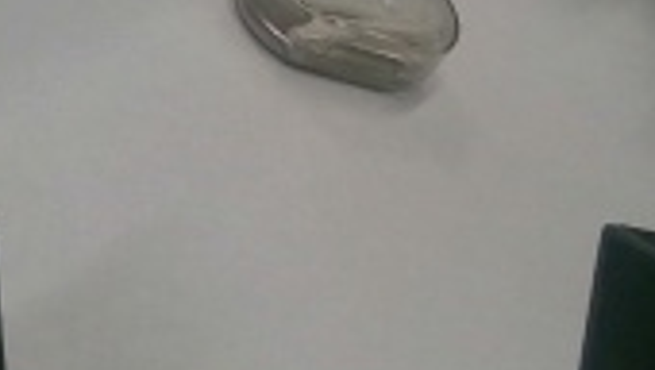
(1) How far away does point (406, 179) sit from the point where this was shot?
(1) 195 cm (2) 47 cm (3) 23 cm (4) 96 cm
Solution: (3)
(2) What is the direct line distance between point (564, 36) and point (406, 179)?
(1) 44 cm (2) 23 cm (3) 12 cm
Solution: (3)
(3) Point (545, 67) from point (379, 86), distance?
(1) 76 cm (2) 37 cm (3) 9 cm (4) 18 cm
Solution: (3)
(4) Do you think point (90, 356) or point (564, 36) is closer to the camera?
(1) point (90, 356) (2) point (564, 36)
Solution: (1)
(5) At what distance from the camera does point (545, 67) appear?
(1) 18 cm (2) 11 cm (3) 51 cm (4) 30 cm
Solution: (4)
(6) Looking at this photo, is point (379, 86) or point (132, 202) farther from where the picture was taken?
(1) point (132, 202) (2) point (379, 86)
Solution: (2)
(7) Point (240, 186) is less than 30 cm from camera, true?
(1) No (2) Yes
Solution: (2)
